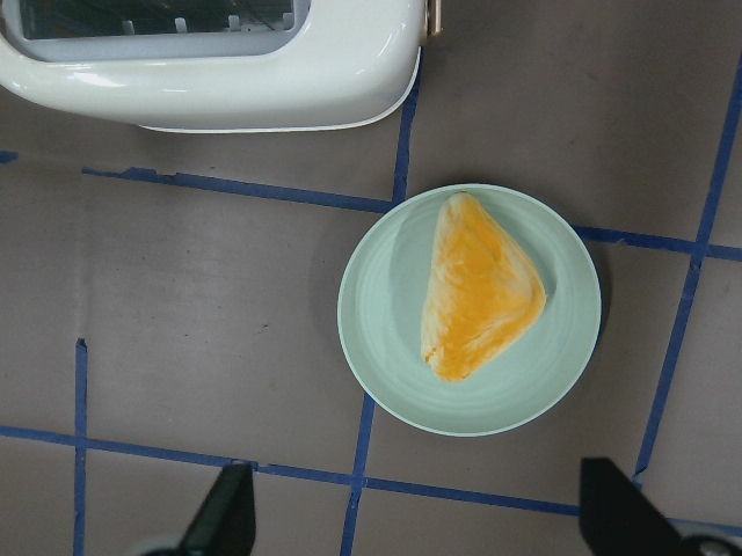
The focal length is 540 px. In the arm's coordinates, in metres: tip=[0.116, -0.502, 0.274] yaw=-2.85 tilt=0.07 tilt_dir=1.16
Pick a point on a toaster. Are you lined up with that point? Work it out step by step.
Toaster: pixel (233, 80)
Spot straight below the gripper: (405, 303)
Gap right in the image ≈ -0.080 m
Gap up in the image ≈ 0.137 m
Image right, in the arm's axes = (cos(yaw), sin(yaw)) = (cos(-2.85), sin(-2.85)) = (-0.958, -0.287)
Image up, in the arm's axes = (-sin(yaw), cos(yaw)) = (0.287, -0.958)
Move = gap right × image right + gap up × image up = -0.080 × (-0.958, -0.287) + 0.137 × (0.287, -0.958) = (0.116, -0.108) m
New position = tip + move = (0.116, -0.502) + (0.116, -0.108) = (0.232, -0.610) m
Length of the move = √(0.116² + (-0.108)²) = 0.158 m
Lined up (within 0.02 m)? 0.158 ≥ 0.02, so no
